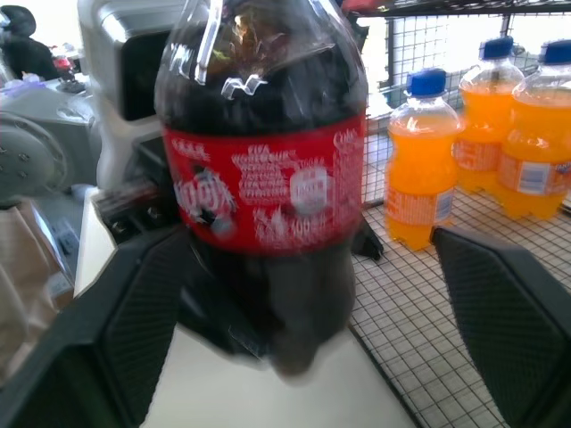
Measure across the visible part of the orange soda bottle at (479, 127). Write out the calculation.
Real size ≈ 15.2 cm
Endpoints: (464, 189), (502, 37)
Apparent size = sqrt((502 - 464)^2 + (189 - 37)^2) = 157 px
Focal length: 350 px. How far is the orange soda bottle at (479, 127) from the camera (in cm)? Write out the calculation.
Depth = focal length * real size / apparent size = 350 * 15.2 / 157 = 33.9 cm
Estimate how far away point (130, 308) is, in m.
0.063
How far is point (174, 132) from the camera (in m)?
0.092
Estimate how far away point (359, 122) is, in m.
0.091
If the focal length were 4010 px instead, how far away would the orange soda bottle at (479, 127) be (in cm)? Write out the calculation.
Depth = focal length * real size / apparent size = 4010 * 15.2 / 157 = 388.2 cm
